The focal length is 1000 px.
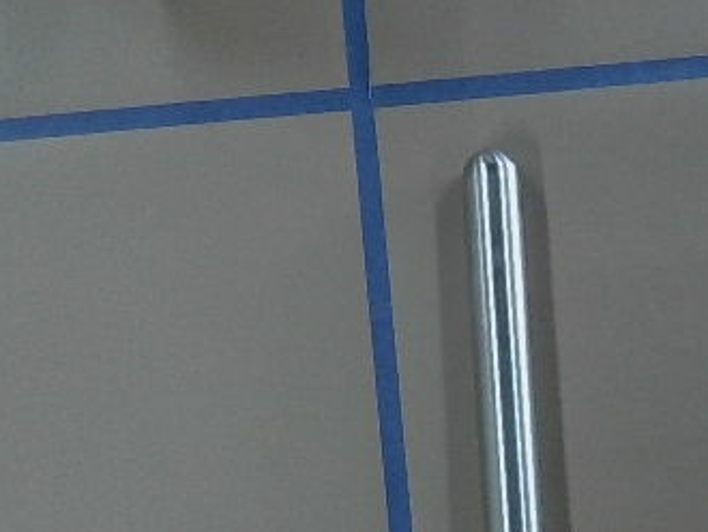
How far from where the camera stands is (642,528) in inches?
15.99

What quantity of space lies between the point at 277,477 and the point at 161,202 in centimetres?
12.7

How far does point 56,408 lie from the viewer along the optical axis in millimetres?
430

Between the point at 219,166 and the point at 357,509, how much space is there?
157 mm

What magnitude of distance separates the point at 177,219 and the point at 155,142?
0.112 ft

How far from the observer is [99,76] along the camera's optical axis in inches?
17.47

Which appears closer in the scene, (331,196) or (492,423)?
(492,423)

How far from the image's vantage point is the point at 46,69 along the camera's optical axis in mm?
446

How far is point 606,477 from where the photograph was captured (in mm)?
410

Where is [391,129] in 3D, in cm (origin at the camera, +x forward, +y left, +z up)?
(43.2, -1.6, 5.8)

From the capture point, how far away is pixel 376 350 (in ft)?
1.385

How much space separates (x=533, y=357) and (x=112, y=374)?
0.585ft

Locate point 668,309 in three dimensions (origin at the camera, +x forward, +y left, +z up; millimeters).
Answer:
(416, -133, -18)

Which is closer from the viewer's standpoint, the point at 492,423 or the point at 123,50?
the point at 492,423

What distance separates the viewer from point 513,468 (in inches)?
15.58

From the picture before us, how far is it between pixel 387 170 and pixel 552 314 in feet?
0.306

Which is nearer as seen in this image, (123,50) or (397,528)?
(397,528)

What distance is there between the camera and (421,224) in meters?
0.427

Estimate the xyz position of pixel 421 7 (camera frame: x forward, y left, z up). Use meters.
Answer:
(0.437, -0.029, 0.110)

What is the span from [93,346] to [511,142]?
198mm

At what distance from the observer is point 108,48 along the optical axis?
0.445 metres
